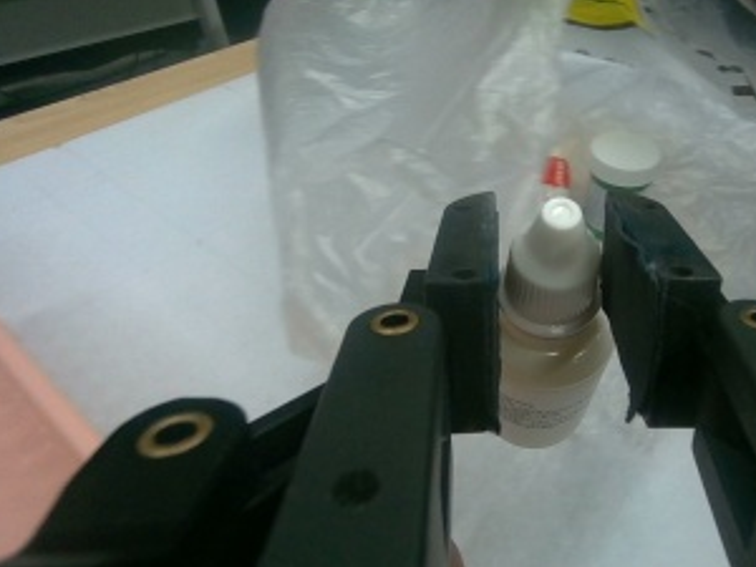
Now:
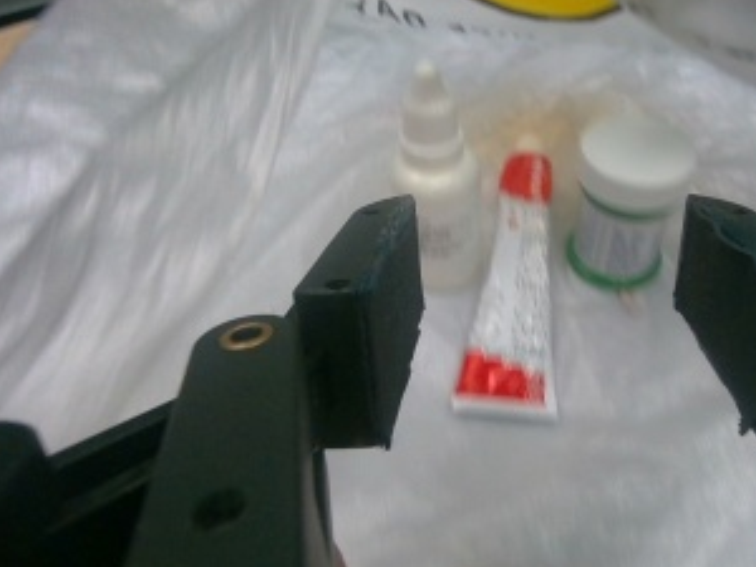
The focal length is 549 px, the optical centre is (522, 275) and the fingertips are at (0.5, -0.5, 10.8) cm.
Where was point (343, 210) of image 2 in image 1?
[438, 207]
